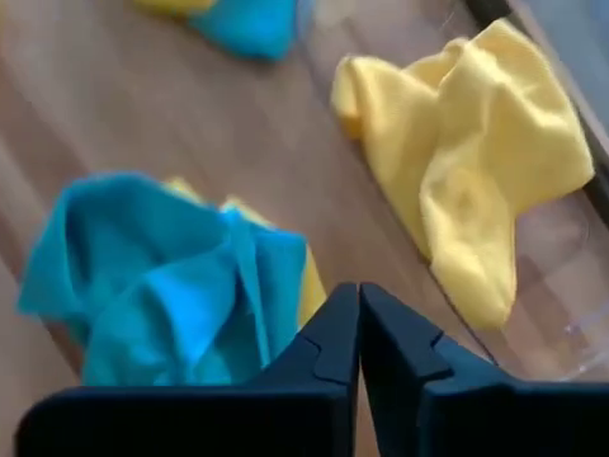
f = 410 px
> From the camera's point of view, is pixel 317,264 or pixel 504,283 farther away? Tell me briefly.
Probably pixel 317,264.
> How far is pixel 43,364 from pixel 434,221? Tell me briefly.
That's roughly 11.6 inches.
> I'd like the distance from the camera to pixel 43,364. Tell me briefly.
Maybe 12.0 inches.
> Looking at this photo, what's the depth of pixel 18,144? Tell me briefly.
That's 12.3 inches.
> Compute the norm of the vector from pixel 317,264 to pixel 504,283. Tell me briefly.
Looks like 5.2 inches.
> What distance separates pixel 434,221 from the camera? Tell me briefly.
The depth is 10.5 inches.
